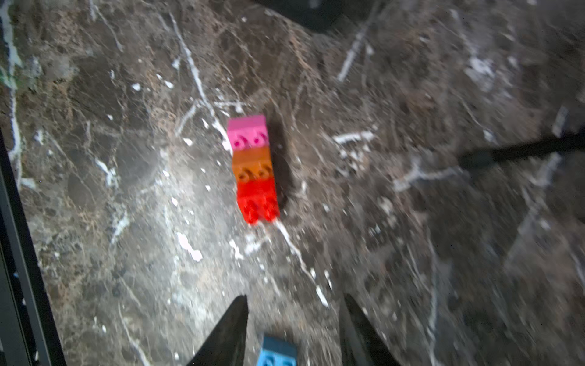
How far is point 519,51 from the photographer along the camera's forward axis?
0.680 ft

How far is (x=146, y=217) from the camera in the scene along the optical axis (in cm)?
19.5

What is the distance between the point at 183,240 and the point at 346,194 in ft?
0.531

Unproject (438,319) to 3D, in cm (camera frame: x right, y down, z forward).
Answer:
(14.7, 12.0, 20.1)

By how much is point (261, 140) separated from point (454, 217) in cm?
20.0

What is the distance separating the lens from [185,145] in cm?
19.7

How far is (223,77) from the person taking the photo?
0.199 meters

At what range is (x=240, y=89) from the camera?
19.9 cm

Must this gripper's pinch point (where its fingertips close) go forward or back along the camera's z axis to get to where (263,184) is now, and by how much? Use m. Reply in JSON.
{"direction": "forward", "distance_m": 0.072}

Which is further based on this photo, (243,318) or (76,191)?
(76,191)

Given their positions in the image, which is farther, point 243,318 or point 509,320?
point 509,320

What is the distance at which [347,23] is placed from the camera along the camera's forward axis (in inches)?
7.98

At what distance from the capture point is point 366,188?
201mm

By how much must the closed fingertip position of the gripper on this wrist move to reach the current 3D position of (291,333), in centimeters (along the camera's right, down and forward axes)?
(0.1, 8.0, 10.3)

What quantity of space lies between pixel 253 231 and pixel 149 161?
4.58 inches

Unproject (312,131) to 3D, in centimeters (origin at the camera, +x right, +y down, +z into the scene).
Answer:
(2.3, -5.1, 20.0)

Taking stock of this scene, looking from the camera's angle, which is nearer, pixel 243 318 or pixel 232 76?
pixel 243 318

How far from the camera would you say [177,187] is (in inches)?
7.73

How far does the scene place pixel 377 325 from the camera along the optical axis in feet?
0.656

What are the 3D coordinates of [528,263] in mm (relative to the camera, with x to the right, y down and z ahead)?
(239, 70, 204)

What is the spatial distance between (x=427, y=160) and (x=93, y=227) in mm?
328

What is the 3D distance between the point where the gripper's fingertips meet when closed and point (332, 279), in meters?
0.116

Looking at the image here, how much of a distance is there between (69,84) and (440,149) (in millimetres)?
364

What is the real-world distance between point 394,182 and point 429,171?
0.037 metres

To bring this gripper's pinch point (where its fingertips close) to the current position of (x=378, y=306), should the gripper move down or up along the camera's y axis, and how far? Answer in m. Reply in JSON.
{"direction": "down", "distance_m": 0.057}
